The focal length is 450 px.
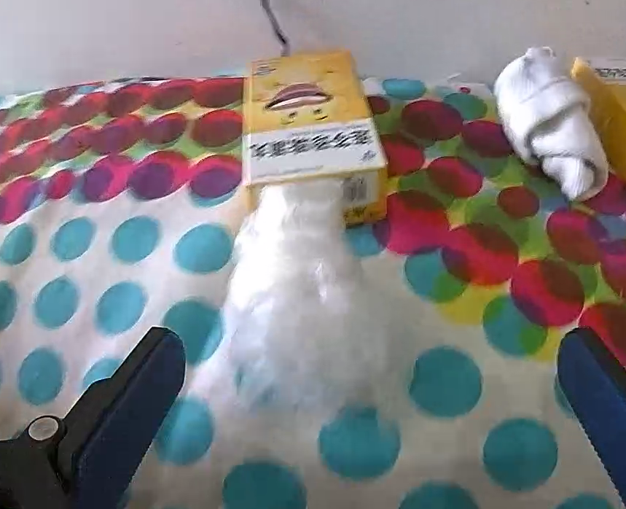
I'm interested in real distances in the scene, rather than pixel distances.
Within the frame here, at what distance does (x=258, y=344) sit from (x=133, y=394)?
50 millimetres

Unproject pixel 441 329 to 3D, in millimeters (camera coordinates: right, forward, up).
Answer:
(43, 147, -26)

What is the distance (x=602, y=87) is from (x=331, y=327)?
175 millimetres

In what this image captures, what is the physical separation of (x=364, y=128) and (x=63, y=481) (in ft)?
0.49

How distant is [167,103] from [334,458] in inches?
8.06

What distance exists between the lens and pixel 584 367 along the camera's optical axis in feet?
0.29

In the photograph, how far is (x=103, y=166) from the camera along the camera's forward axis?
21.4 cm

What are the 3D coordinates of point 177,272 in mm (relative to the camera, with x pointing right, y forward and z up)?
(-54, 172, -8)

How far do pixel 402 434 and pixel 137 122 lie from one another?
0.21 metres

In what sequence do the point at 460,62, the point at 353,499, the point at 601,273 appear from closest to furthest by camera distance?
the point at 353,499, the point at 601,273, the point at 460,62

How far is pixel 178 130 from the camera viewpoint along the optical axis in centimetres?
22.3

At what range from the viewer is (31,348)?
6.14 inches

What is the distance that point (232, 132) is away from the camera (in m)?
0.22

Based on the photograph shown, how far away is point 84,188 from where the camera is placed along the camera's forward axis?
0.21 m

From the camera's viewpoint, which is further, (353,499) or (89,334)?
(89,334)

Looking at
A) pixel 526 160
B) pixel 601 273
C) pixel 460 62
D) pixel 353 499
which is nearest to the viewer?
pixel 353 499

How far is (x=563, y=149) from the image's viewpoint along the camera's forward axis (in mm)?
157

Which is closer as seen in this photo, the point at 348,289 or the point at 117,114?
the point at 348,289

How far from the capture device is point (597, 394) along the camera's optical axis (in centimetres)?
8.1

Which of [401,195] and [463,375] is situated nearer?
[463,375]

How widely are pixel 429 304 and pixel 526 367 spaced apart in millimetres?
41

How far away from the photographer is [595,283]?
0.488ft

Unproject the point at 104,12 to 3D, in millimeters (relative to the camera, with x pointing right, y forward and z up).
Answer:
(-134, 225, 142)
